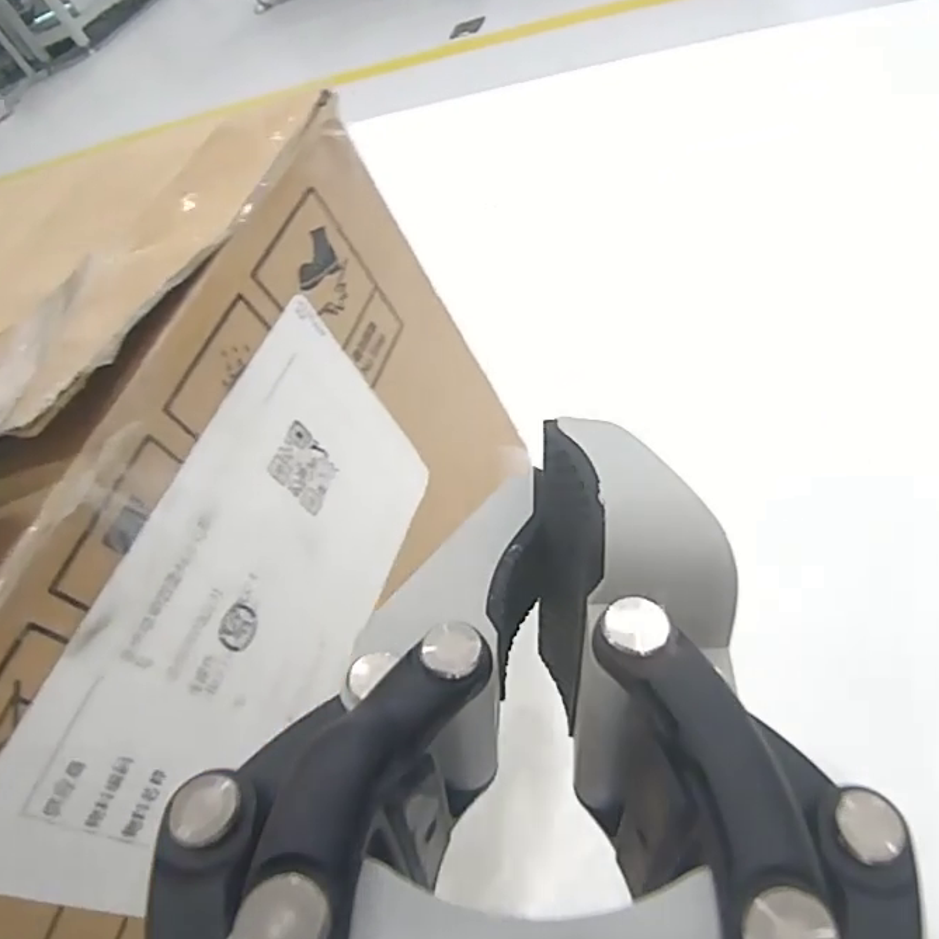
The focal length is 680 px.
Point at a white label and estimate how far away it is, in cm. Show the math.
Position in the image: (230, 619)
Opposite edges: (55, 903), (373, 393)
Apparent span = √((373 − 55)² + (903 − 393)²) = 601 px
Actual span ≈ 12.3 cm
Distance = focal length × actual span / apparent span = 680 × 12.3 / 601 = 13.9 cm
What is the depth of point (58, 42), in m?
3.828
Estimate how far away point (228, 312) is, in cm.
13.7
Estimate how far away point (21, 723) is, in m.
0.106
